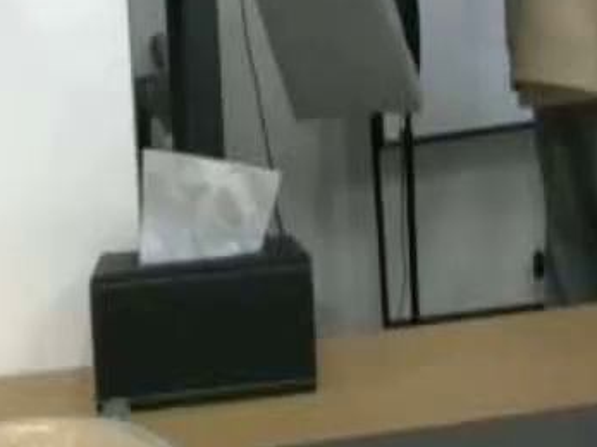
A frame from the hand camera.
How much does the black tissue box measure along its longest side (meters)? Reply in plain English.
The overall length of the black tissue box works out to 0.195 m.
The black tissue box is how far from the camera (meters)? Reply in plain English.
Along the camera's viewing axis, the black tissue box is 0.737 m out.
